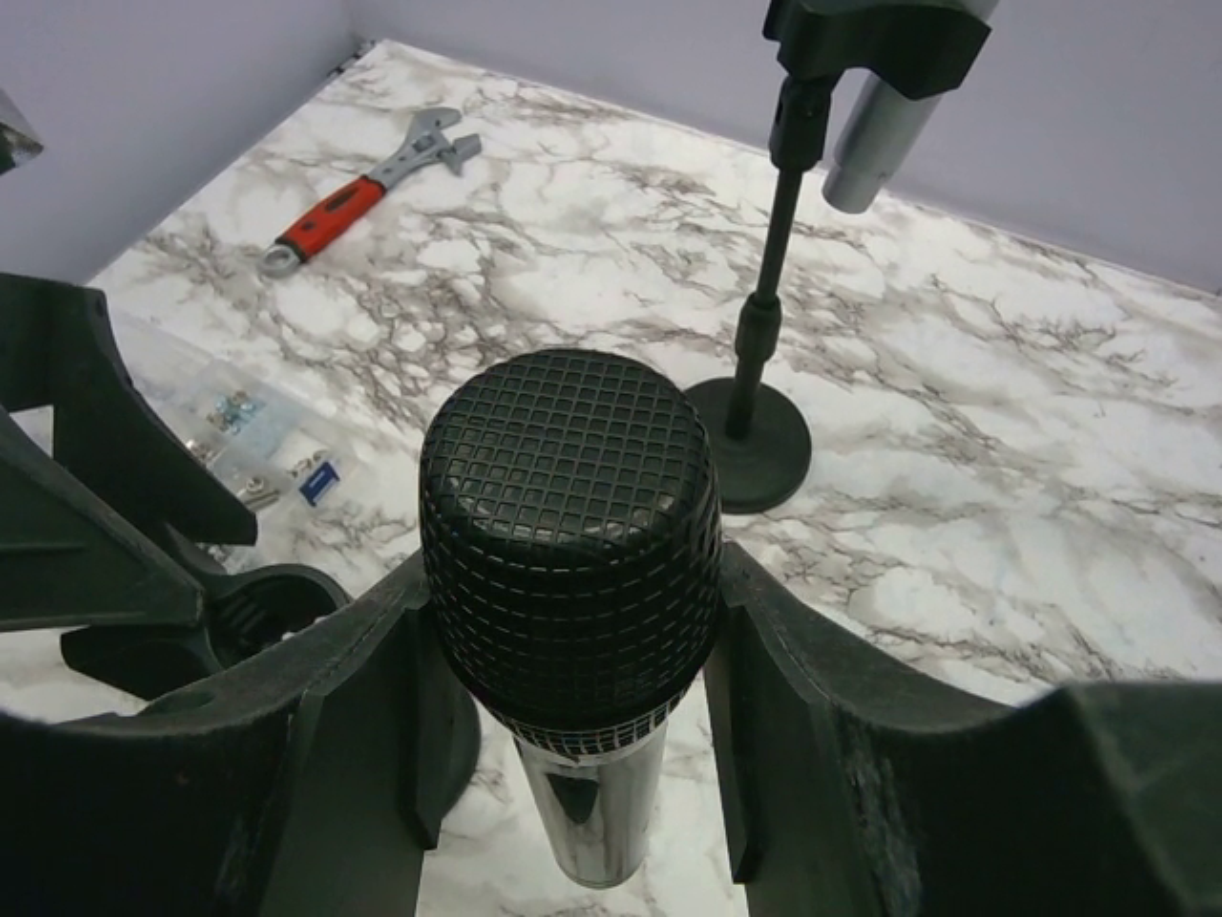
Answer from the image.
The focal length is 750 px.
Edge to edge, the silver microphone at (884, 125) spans 3 centimeters.
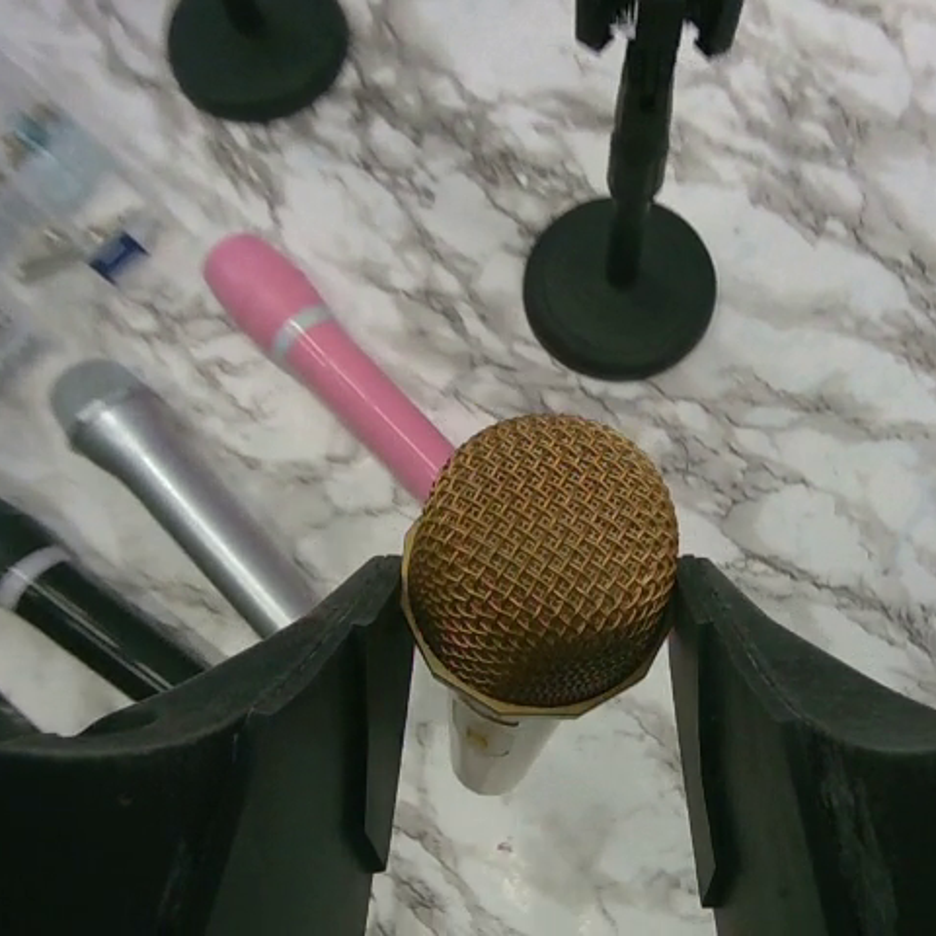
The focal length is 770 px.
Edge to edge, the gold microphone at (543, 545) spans 4 centimeters.
